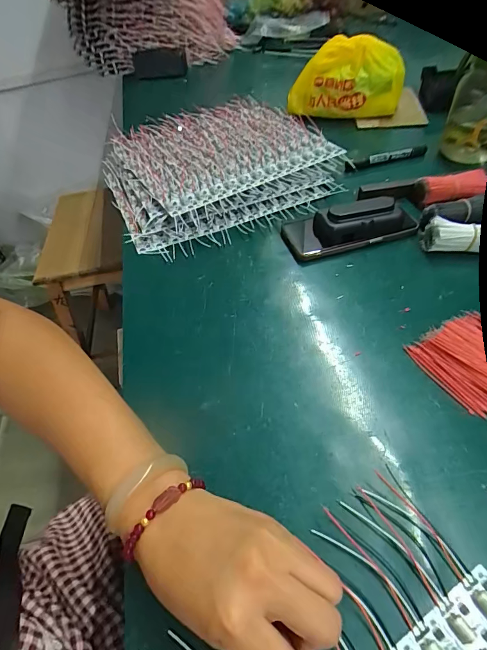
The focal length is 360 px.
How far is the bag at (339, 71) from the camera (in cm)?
64.4
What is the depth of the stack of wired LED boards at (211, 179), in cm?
59.2
